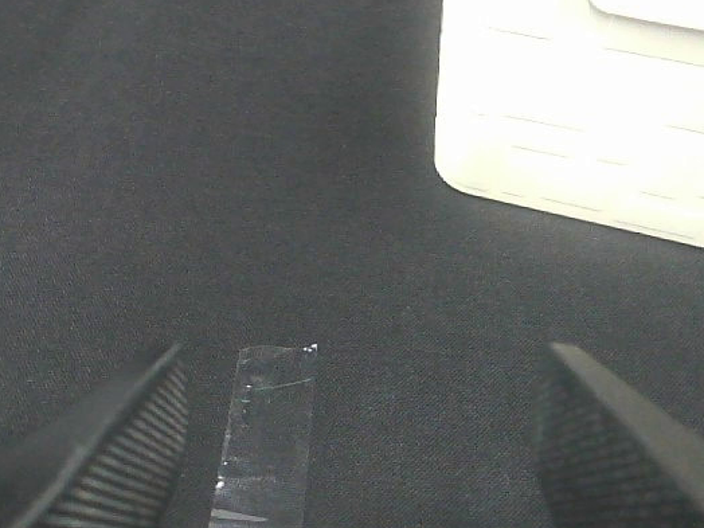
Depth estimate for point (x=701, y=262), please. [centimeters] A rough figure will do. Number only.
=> 42
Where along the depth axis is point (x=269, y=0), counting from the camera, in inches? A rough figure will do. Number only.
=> 23
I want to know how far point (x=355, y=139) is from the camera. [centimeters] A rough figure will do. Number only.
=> 48
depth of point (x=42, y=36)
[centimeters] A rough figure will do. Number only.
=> 54
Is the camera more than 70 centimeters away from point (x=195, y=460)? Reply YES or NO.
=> NO
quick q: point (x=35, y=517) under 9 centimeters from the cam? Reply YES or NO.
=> YES
